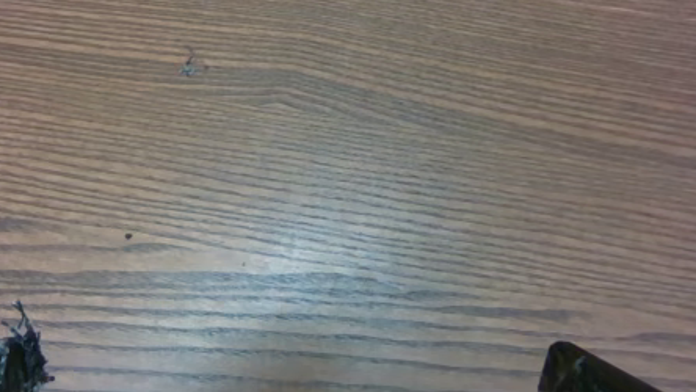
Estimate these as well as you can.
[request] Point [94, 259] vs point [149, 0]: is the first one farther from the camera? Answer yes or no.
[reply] no
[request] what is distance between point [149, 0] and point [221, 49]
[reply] approximately 53 millimeters
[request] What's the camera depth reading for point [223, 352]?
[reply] approximately 227 millimeters
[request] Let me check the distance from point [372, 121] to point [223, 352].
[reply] approximately 134 millimeters
